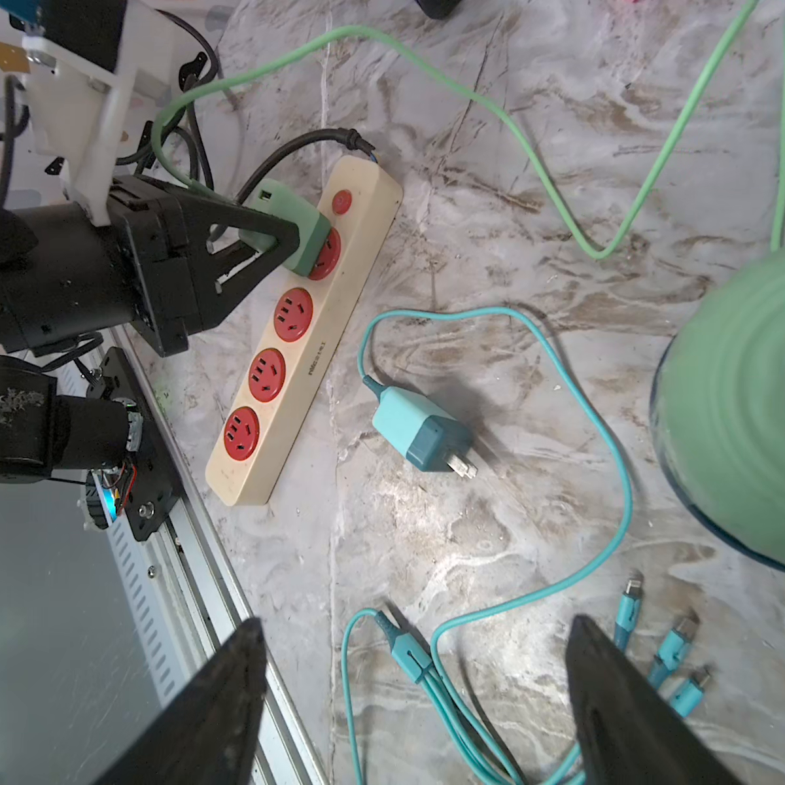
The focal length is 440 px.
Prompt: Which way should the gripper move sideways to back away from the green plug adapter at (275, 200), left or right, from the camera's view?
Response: Right

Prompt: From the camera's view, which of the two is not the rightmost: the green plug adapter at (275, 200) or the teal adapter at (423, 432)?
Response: The green plug adapter

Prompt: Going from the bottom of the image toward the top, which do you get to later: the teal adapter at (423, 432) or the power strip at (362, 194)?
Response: The power strip

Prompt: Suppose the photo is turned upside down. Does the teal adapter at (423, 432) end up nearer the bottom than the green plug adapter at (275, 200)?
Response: No

